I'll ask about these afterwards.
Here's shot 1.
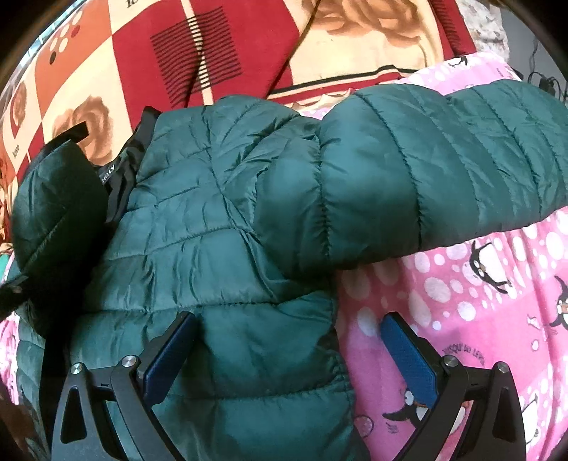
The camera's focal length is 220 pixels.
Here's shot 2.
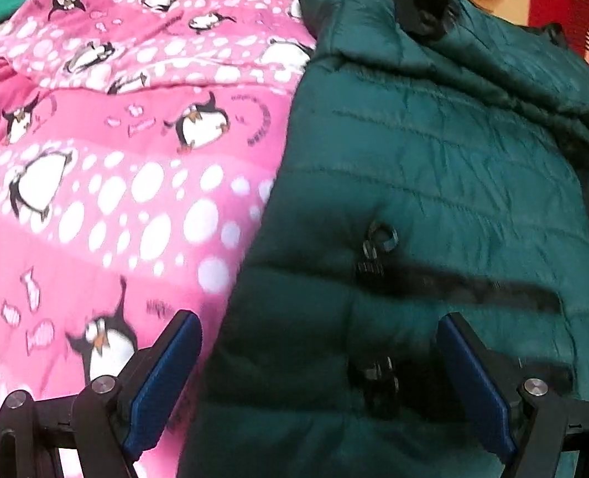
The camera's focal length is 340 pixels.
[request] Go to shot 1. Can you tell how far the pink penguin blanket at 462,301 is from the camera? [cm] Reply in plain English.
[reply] It's about 10.7 cm away.
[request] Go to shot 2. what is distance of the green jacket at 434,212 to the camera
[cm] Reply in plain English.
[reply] It's 15.1 cm away.
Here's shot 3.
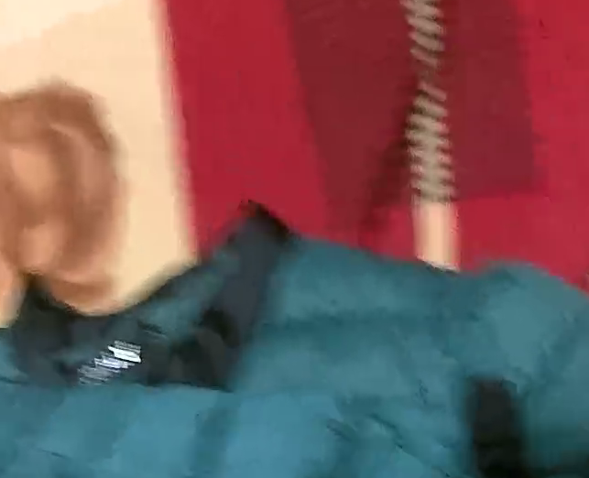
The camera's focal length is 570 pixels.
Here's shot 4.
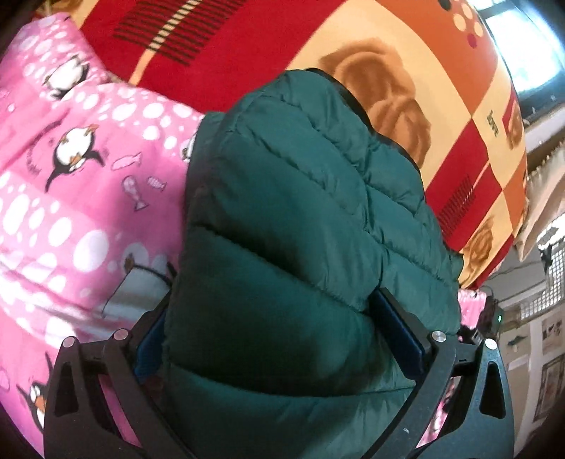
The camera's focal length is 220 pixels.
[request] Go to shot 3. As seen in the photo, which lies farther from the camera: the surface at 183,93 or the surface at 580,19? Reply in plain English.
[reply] The surface at 183,93 is more distant.
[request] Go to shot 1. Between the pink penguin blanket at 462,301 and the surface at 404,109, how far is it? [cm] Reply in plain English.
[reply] The distance is about 13.3 cm.
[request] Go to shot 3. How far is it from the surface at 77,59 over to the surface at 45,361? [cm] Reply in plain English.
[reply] I'd say 18.0 cm.
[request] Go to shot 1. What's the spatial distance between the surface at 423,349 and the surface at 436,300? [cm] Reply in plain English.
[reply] That's roughly 5.9 cm.
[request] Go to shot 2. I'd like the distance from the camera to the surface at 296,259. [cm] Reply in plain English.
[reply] Close to 13.1 cm.
